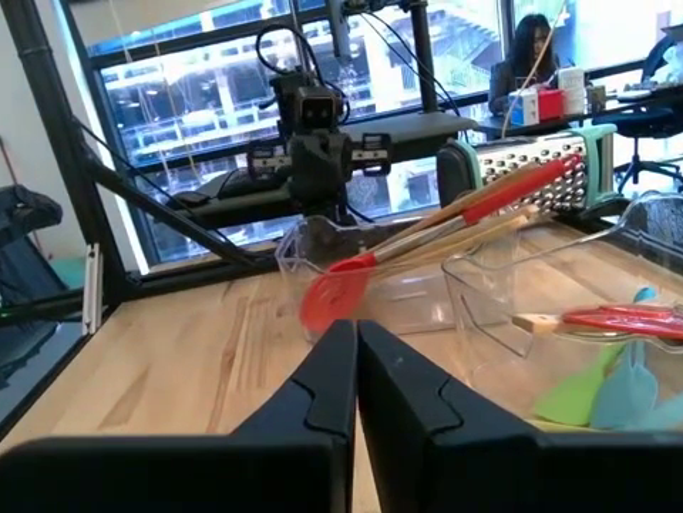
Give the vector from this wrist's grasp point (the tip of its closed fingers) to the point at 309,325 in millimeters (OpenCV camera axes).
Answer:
(-39, 55, 380)

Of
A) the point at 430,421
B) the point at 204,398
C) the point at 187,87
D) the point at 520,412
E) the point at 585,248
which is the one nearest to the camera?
the point at 430,421

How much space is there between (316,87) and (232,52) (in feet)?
6.395

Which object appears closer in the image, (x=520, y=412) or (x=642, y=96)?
(x=520, y=412)

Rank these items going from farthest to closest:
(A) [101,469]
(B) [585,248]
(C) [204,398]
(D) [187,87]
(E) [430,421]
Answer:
1. (D) [187,87]
2. (B) [585,248]
3. (C) [204,398]
4. (E) [430,421]
5. (A) [101,469]

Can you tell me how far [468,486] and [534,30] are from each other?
2.926 meters

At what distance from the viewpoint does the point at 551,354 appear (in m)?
0.414

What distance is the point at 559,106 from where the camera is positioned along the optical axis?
2.242 meters

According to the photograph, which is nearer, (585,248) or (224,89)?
(585,248)

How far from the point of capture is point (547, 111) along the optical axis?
2243 millimetres

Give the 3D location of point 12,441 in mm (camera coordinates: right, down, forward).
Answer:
(-324, 181, 429)

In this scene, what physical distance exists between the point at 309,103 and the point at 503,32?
96.70 inches

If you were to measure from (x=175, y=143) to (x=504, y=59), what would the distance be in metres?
1.875

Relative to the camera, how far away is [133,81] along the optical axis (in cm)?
225.0

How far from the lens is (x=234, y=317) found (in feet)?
1.950

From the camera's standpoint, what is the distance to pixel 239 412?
413mm

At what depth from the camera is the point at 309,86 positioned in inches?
22.94

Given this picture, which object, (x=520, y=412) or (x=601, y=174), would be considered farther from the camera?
(x=601, y=174)

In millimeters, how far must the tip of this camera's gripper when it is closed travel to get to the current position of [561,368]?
346

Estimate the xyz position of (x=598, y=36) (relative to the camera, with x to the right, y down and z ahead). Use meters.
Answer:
(1.646, -1.414, 3.023)

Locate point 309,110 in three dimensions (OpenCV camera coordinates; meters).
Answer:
(-0.041, -0.185, 0.581)

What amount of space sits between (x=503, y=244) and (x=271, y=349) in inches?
10.37

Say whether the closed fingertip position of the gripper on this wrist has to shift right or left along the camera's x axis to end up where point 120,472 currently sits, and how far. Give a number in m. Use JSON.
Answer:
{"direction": "left", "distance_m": 0.021}

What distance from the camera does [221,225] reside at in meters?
1.049

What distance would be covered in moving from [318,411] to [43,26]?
77.2cm

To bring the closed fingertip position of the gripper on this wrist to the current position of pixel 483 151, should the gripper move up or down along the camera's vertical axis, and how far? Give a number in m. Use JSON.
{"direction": "up", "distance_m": 0.162}

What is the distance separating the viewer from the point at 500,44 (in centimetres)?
263.3
